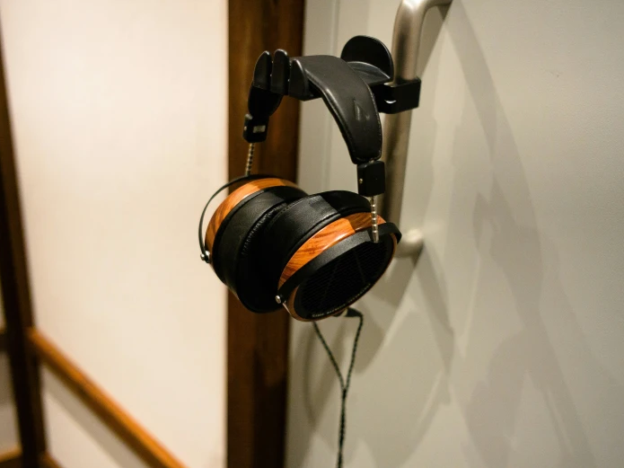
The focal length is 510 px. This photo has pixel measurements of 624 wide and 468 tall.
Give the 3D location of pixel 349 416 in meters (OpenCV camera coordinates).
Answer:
(0.06, 0.28, 0.80)

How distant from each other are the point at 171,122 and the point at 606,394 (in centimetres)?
75

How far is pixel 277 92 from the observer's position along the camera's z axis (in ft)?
1.56

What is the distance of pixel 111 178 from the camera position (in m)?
1.08

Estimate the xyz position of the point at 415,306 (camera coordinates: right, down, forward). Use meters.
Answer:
(0.14, 0.10, 0.67)

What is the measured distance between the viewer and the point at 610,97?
1.50ft

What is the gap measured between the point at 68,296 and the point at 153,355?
16.1 inches

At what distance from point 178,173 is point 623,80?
684mm

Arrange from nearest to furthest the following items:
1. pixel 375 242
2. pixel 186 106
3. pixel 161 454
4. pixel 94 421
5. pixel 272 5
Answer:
pixel 375 242
pixel 272 5
pixel 186 106
pixel 161 454
pixel 94 421

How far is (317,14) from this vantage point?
27.4 inches

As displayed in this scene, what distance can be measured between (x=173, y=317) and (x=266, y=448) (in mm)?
309

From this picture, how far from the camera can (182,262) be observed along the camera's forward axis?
3.12 ft

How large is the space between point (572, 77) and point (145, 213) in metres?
0.79

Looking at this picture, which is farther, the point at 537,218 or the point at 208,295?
the point at 208,295

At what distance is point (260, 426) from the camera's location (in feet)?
2.91

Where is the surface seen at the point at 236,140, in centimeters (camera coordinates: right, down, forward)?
(-11, -14, 75)

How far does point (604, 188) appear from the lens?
473 mm

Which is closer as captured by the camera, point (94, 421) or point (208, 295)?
point (208, 295)

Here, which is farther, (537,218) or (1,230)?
(1,230)

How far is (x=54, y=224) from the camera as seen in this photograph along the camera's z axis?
1337 millimetres

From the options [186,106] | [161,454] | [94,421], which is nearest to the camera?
[186,106]

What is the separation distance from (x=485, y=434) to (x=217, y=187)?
53 cm

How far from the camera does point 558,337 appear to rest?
0.53m
